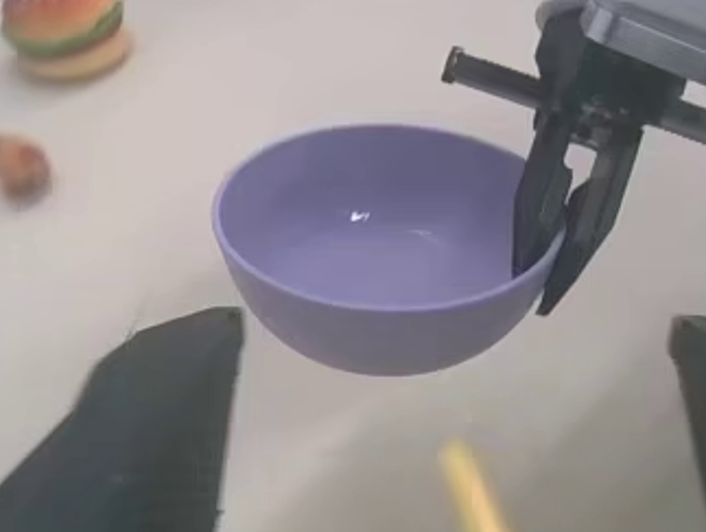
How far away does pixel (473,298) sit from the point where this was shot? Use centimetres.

27.1 cm

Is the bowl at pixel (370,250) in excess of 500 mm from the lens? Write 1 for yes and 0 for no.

0

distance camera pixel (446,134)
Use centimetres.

35.7 cm

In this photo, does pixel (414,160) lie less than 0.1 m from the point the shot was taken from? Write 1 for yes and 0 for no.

0

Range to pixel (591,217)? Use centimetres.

29.9 cm

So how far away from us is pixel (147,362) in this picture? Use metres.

0.084 m

